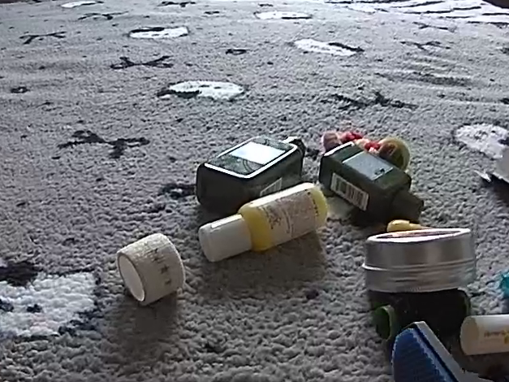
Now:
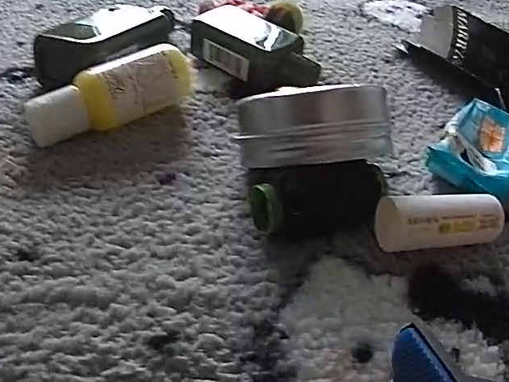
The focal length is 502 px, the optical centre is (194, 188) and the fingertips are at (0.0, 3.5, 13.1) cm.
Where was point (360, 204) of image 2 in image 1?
[451, 320]
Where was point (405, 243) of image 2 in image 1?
[480, 349]
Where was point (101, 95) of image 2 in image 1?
[262, 225]
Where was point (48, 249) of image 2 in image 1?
[228, 344]
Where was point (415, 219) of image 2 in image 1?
[489, 332]
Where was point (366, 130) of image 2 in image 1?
[459, 267]
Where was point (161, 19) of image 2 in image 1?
[296, 151]
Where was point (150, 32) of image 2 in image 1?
[289, 164]
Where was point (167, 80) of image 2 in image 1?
[311, 215]
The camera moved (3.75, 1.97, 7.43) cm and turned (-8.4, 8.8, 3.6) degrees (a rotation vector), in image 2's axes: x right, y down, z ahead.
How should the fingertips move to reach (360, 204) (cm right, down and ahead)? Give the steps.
Same point in image 1: (451, 320)
Lens distortion: too large to triangulate
Depth by eye: about 18.4 cm
Right of the camera: about 6.4 cm
Down from the camera: about 0.6 cm
From the fingertips = (right, down, depth) - fingertips = (6.4, 0.6, 18.4) - (0.0, 3.5, 13.1) = (6.4, -2.9, 5.3) cm
Would closing now pinch that exact spot? no
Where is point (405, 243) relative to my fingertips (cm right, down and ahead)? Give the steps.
Same point in image 1: (480, 349)
Lens distortion: too large to triangulate
Depth by eye: about 16.9 cm
Right of the camera: about 7.6 cm
Down from the camera: about 2.0 cm
From the fingertips = (right, down, depth) - fingertips = (7.6, 2.0, 16.9) - (0.0, 3.5, 13.1) = (7.6, -1.5, 3.8) cm
Would closing now pinch that exact spot? no
